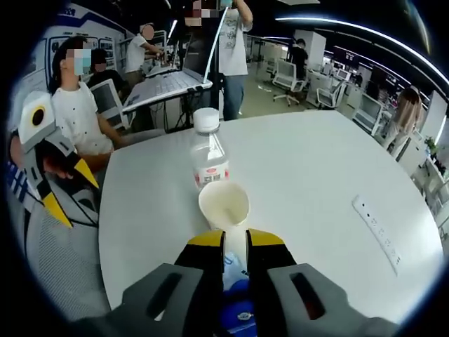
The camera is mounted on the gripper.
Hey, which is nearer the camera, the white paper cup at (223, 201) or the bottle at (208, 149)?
The bottle

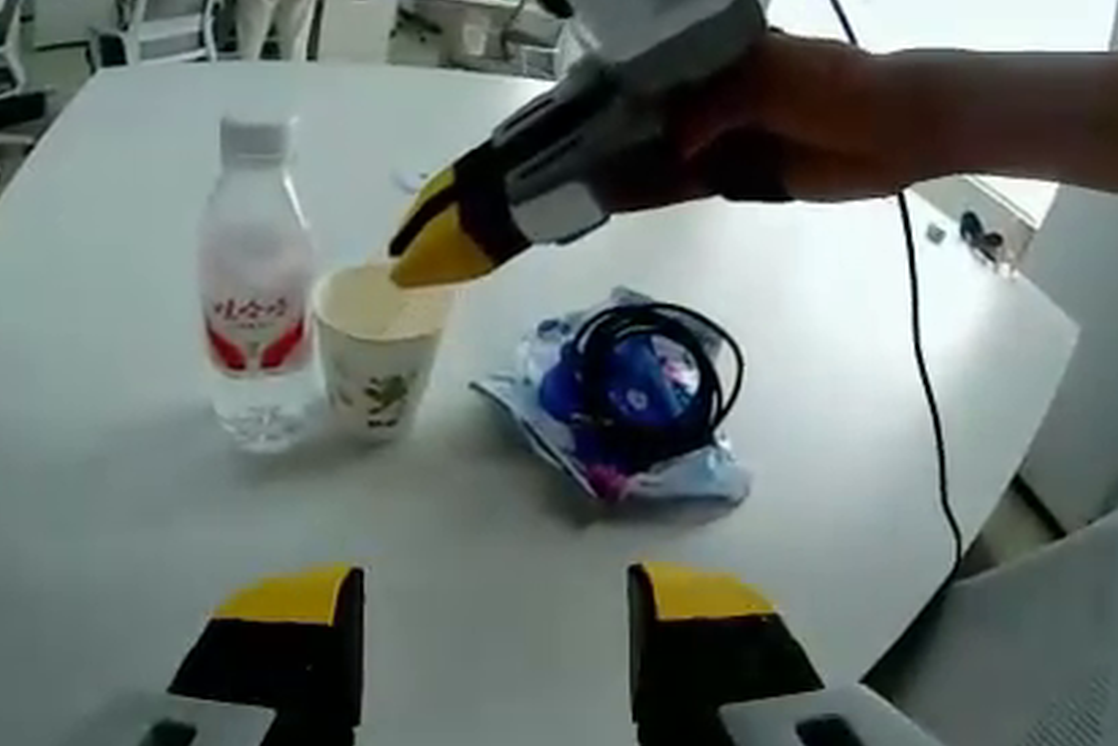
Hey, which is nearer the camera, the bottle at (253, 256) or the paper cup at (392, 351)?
The bottle

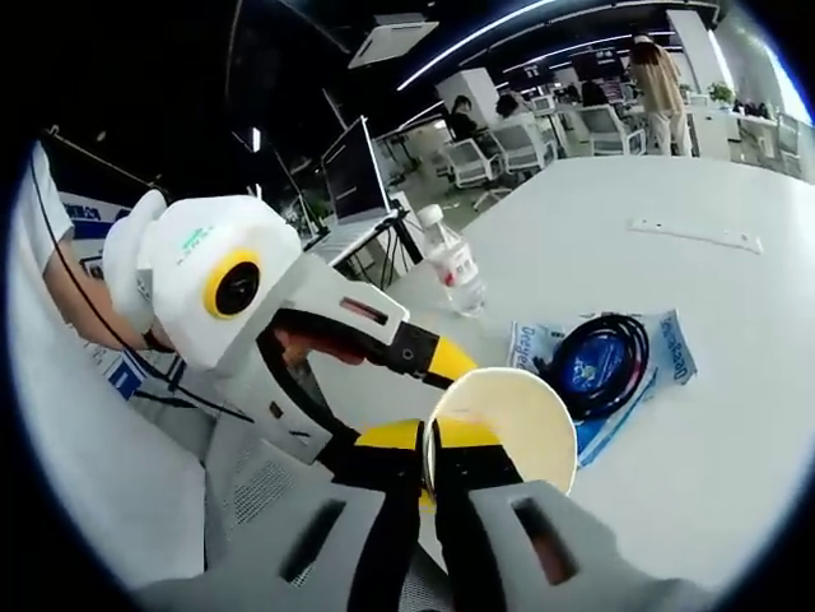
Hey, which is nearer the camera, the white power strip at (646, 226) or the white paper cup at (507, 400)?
The white paper cup

